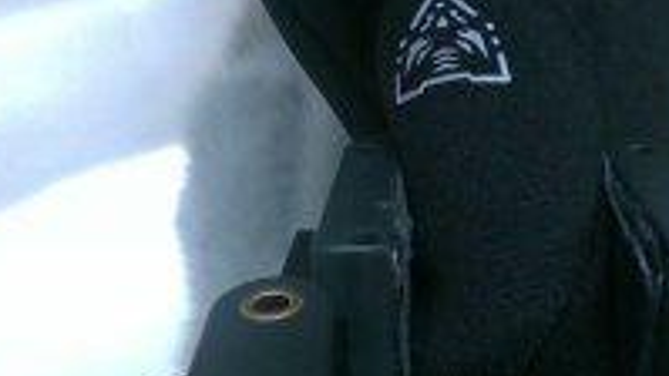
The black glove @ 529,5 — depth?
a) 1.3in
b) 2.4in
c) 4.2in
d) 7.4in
c
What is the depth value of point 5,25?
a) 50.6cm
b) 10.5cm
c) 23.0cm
c
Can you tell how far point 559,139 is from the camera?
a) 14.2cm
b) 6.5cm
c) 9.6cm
c
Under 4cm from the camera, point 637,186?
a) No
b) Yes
a
